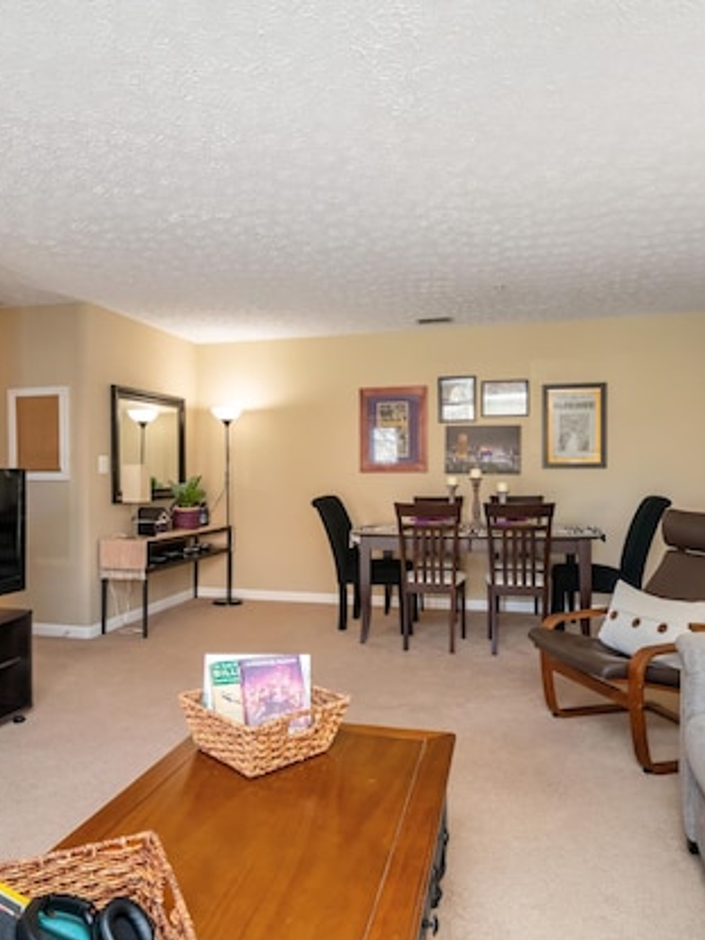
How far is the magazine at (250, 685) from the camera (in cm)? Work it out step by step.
Endpoints: (201, 689), (311, 689)
True size: about 28.1 cm
Size in pixels = 311 - 201 = 110 px
Focal length: about 670 px
Distance = focal length * true size / size in pixels = 670 * 28.1 / 110 = 171.2 cm
